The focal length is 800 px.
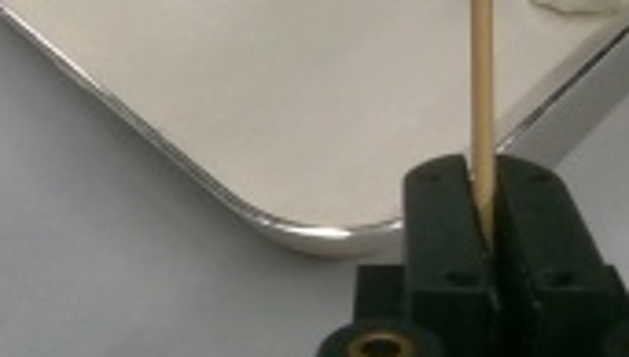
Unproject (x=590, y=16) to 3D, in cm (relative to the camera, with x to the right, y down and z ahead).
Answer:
(7.2, -4.2, 20.2)

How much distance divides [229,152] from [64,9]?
6.3 cm

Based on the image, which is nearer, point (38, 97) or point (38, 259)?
point (38, 259)

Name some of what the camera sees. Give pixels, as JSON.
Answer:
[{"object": "wooden skewer", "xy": [483, 12]}]

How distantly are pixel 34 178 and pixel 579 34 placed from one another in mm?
133

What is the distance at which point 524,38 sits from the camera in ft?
0.65

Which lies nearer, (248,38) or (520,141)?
(520,141)

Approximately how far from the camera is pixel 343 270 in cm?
15.6

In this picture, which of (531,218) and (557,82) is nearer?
(531,218)

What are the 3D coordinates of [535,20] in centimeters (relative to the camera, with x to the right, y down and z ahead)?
(5.7, -4.1, 20.1)

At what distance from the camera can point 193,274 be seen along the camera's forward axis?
156 mm

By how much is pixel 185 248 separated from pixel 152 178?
1.9 cm

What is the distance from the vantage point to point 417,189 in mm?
97

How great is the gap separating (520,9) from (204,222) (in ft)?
0.33

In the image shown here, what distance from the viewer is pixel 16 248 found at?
6.27 inches

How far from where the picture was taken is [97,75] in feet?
0.61

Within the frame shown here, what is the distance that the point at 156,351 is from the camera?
0.479 ft

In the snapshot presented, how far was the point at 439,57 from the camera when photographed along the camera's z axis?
192mm
